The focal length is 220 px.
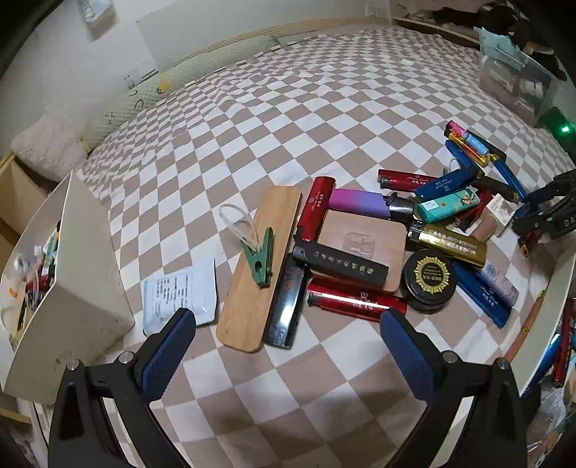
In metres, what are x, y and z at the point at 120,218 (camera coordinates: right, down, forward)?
(-0.277, -0.048, 0.294)

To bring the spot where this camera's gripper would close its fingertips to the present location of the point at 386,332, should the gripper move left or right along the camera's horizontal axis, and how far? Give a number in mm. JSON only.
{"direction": "right", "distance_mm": 51}

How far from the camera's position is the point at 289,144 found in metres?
0.277

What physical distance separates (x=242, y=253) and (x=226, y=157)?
0.553 feet

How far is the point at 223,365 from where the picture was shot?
16.2 cm

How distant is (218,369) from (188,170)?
0.918 ft

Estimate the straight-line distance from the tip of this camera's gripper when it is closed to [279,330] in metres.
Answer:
0.045

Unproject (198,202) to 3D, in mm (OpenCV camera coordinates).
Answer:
(-112, -58, 265)

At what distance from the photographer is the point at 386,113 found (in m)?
0.276

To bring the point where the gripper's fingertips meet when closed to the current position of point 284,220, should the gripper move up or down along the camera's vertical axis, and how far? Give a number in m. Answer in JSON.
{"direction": "up", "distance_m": 0.060}

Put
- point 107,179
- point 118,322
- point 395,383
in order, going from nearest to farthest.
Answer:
point 395,383 < point 118,322 < point 107,179

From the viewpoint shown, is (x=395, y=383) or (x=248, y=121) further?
(x=248, y=121)

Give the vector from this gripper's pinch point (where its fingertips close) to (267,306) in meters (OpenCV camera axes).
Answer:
(-0.015, 0.013, 0.044)

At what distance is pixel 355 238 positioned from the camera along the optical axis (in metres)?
0.178

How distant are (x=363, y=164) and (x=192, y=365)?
0.276 m

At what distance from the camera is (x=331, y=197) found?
21.0 cm

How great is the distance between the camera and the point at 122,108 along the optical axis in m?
0.535

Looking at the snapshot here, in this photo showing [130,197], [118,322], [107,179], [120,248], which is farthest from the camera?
[107,179]

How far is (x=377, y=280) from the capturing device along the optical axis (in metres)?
0.150

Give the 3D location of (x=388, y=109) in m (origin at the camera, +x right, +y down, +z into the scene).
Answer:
(0.166, -0.222, 0.280)

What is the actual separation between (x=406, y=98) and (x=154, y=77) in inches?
33.99

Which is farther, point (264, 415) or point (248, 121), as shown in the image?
point (248, 121)

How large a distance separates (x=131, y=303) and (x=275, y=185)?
0.740 feet

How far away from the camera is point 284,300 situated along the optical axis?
17.3 cm

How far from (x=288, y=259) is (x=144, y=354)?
13.9 centimetres

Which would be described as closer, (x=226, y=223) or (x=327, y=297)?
(x=327, y=297)

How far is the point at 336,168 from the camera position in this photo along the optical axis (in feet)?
0.782
